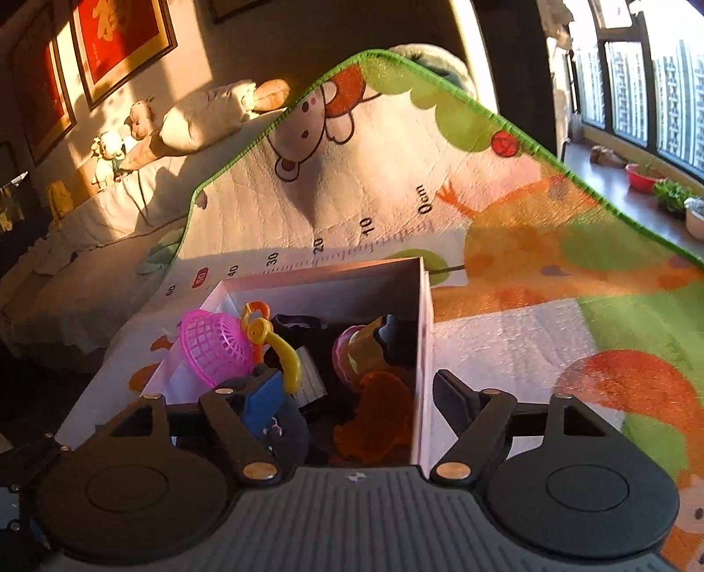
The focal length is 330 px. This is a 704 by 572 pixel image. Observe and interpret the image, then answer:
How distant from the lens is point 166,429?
0.066m

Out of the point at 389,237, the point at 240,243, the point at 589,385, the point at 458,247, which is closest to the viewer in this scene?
the point at 589,385

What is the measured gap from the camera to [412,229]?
0.488 meters

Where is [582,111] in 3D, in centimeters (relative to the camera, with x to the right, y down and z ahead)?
(234.4, -192.5, 240.2)

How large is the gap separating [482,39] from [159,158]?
1.260 meters

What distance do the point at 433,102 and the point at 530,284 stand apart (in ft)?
0.943

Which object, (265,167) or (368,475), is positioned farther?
(265,167)

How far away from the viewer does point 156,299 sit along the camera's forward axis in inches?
27.16

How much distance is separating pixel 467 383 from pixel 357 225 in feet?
1.194

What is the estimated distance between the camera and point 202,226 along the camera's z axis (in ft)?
2.346

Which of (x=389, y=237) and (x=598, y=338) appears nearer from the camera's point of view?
(x=598, y=338)

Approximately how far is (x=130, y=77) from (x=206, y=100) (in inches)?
26.70

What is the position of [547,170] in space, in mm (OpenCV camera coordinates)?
(265, -176, 378)

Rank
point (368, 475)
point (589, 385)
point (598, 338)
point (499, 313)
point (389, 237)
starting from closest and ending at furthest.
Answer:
point (368, 475)
point (589, 385)
point (598, 338)
point (499, 313)
point (389, 237)

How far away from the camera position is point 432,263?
0.437 metres

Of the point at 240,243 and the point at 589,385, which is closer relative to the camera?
the point at 589,385

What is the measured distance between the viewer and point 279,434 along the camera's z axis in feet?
0.455

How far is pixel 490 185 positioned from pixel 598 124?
3.200 m

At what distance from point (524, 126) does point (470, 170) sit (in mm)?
650

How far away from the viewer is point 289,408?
145 millimetres

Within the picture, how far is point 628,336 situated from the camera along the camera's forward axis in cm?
20.7

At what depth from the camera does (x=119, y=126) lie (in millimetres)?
1201

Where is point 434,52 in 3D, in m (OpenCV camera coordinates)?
(0.158, -0.496, 0.516)
